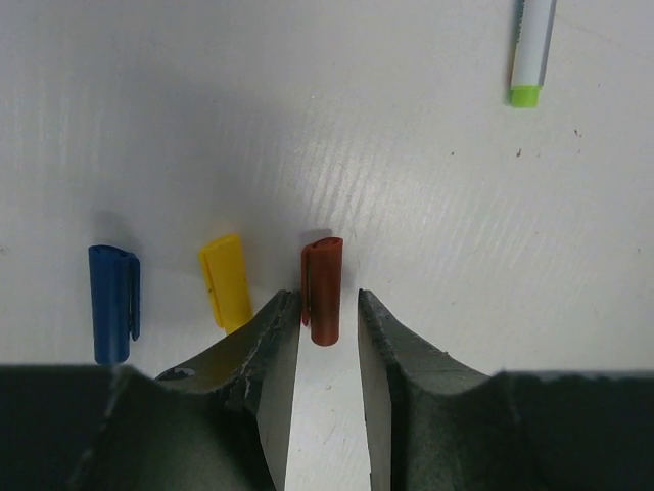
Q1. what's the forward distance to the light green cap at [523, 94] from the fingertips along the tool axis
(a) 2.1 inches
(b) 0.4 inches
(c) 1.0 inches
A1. a

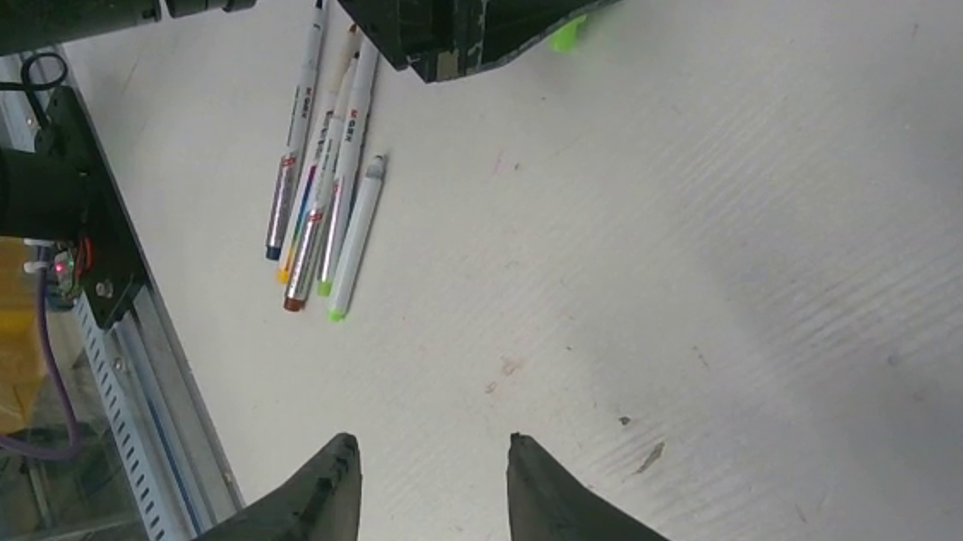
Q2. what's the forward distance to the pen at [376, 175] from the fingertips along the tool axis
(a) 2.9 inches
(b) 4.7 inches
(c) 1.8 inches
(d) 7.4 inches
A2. d

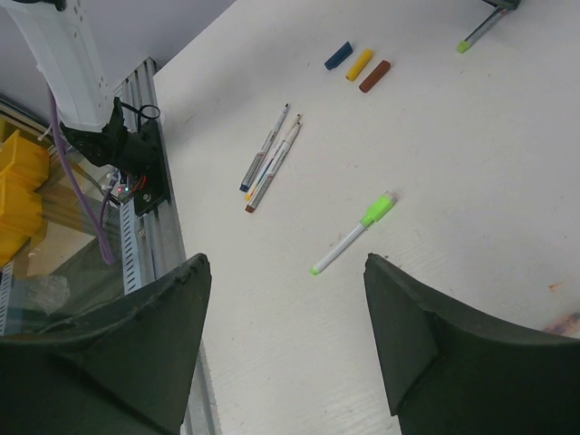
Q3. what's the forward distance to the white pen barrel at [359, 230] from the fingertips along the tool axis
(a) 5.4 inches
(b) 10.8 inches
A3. a

